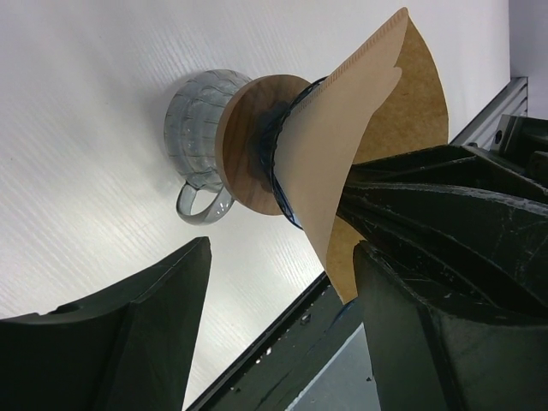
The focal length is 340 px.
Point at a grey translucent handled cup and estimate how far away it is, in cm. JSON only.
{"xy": [194, 110], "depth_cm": 26.0}
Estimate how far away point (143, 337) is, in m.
0.080
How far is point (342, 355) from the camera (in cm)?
54.1
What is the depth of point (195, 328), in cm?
12.8
